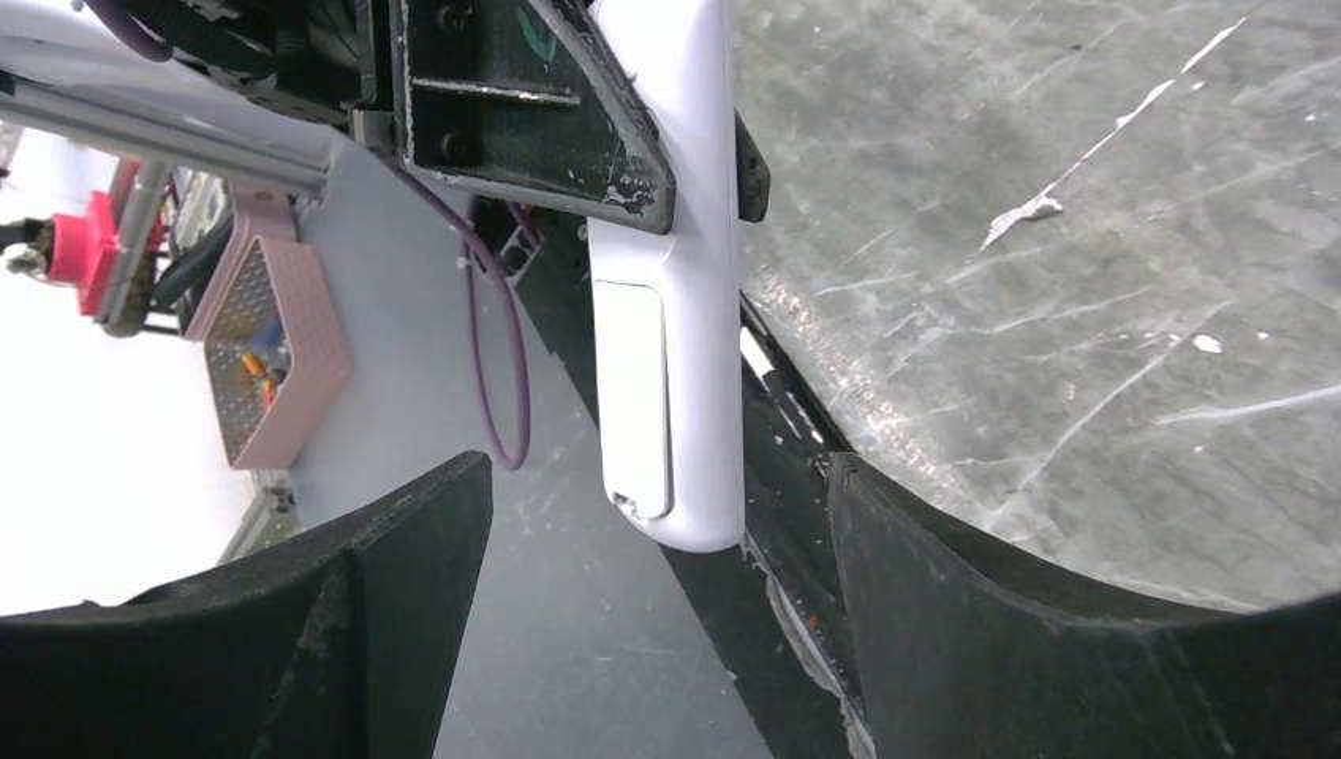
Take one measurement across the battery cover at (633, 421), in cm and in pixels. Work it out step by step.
Actual size ≈ 6.2 cm
Edges: (627, 285), (638, 516)
Apparent size = sqrt((638 - 627)^2 + (516 - 285)^2) = 231 px
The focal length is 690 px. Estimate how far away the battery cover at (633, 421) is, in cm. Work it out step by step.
Distance from the camera = focal length * actual size / apparent size = 690 * 6.2 / 231 = 18.5 cm
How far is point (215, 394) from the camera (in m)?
0.71
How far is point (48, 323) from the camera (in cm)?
227.4
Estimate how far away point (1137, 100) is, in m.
0.26
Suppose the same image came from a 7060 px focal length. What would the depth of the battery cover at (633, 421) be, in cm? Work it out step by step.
Distance from the camera = focal length * actual size / apparent size = 7060 * 6.2 / 231 = 189.5 cm
